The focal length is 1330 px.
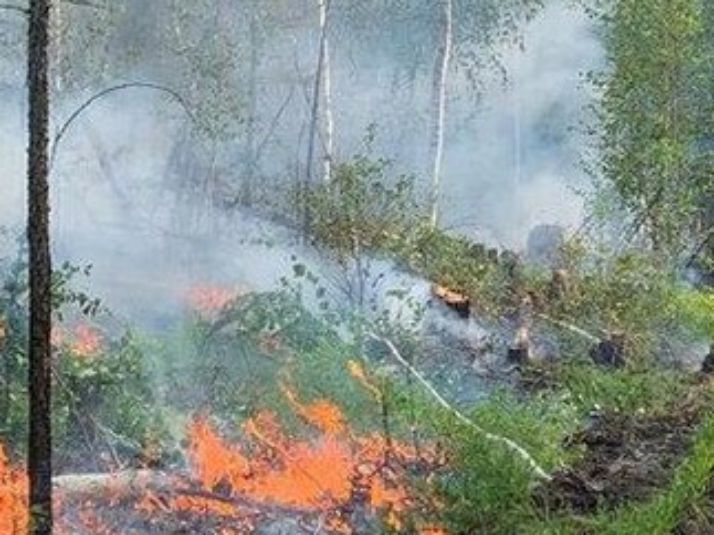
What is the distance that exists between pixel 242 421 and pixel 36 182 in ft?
16.4

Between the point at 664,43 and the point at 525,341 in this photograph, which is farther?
the point at 664,43

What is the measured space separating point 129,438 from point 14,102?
26478 mm

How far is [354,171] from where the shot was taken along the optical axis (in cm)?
1650

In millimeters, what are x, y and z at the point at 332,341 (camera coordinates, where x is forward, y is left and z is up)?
(13257, 240, -739)

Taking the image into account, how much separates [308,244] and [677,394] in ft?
34.7

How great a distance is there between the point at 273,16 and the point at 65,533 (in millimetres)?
30831

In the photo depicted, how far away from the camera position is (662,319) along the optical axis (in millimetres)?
18553

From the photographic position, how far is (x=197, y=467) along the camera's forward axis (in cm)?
1030

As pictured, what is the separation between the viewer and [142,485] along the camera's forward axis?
918 cm

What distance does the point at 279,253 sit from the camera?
24.7 metres

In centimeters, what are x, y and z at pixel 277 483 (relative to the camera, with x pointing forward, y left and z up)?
(970, 58, -157)

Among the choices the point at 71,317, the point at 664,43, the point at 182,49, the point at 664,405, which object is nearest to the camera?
the point at 664,405

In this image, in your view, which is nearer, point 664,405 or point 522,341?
point 664,405

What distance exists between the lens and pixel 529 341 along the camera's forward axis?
17941mm

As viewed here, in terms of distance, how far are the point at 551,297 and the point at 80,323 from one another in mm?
7611

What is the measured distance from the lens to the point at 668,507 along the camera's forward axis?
591cm

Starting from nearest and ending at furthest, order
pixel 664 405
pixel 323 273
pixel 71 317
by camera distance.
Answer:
pixel 664 405 < pixel 71 317 < pixel 323 273

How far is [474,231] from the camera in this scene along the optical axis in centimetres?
3718

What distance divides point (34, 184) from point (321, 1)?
2858 cm

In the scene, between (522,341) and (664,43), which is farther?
(664,43)

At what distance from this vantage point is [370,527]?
28.8 feet

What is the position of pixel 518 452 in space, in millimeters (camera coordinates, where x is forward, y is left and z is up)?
(7296, -895, -1025)
